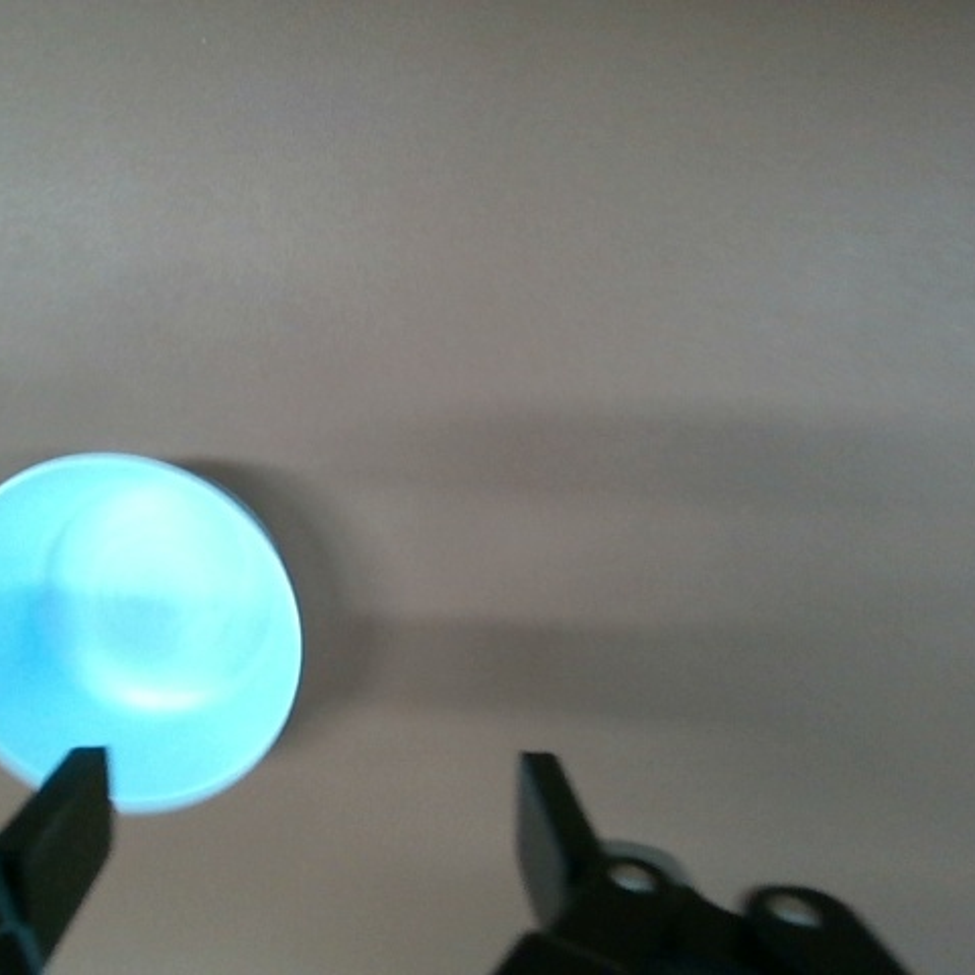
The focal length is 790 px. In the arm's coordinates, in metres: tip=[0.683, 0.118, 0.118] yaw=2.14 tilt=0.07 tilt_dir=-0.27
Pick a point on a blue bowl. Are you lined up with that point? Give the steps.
Blue bowl: pixel (120, 632)
Going straight down, the gripper lands at: (358, 594)
Gap right in the picture: about -0.092 m
Gap up in the picture: about -0.015 m
Picture right, in the arm's axes = (cos(yaw), sin(yaw)) = (cos(2.14), sin(2.14)) = (-0.539, 0.842)
Picture up, in the arm's axes = (-sin(yaw), cos(yaw)) = (-0.842, -0.539)
Move = gap right * picture right + gap up * picture up = -0.092 * (-0.539, 0.842) + (-0.015) * (-0.842, -0.539) = (0.062, -0.069) m
New position = tip + move = (0.683, 0.118) + (0.062, -0.069) = (0.745, 0.049) m
Distance to move = sqrt(0.062^2 + (-0.069)^2) = 0.093 m
Lined up (within 0.02 m)? 0.093 >= 0.02, so no
